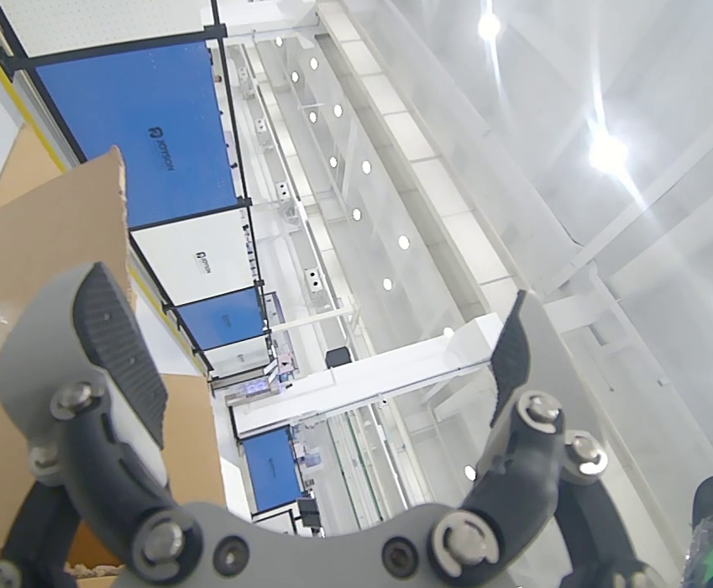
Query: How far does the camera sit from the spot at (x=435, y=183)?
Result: Roughly 729.0 centimetres.
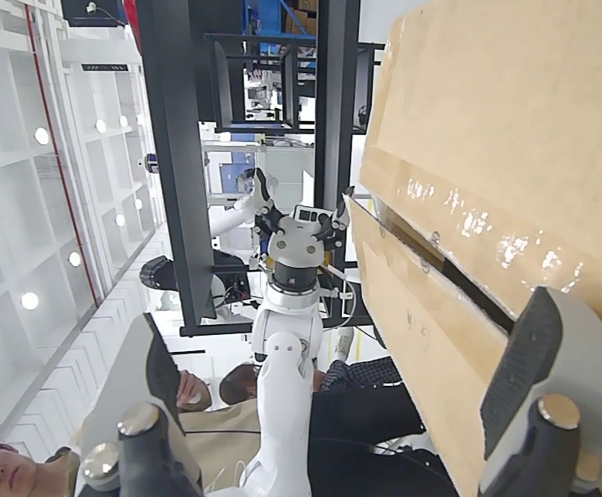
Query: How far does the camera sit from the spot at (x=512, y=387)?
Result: Roughly 7.6 centimetres.
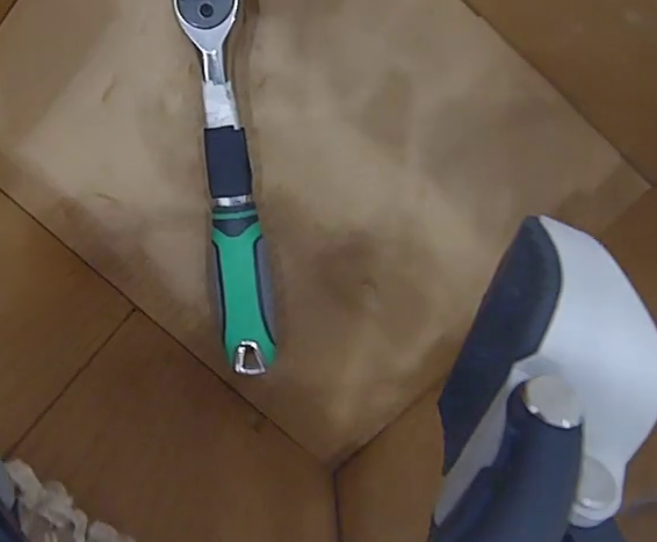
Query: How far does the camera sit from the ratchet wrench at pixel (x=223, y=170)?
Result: Roughly 26.1 centimetres.
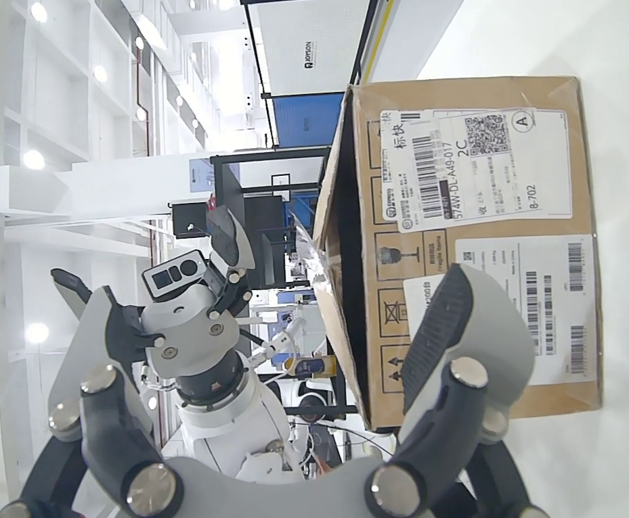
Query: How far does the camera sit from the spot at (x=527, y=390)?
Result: Roughly 23.0 centimetres.
